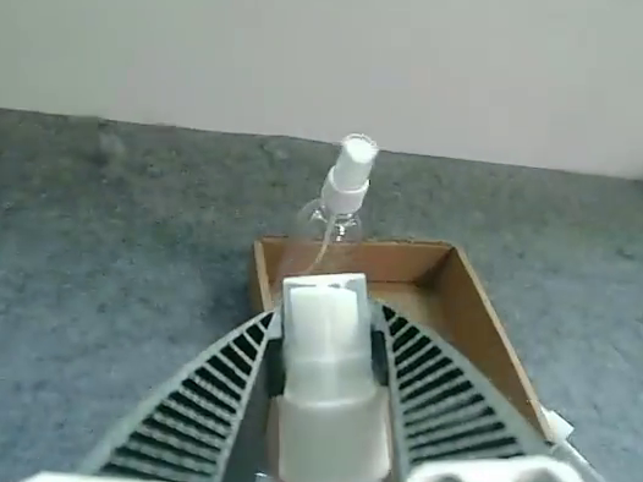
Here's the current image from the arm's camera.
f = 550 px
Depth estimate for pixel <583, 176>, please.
59.7 centimetres
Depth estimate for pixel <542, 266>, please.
46.9 centimetres
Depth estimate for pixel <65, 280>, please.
33.3 centimetres
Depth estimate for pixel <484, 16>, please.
45.9 centimetres
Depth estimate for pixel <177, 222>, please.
39.1 centimetres
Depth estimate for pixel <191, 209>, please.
40.3 centimetres
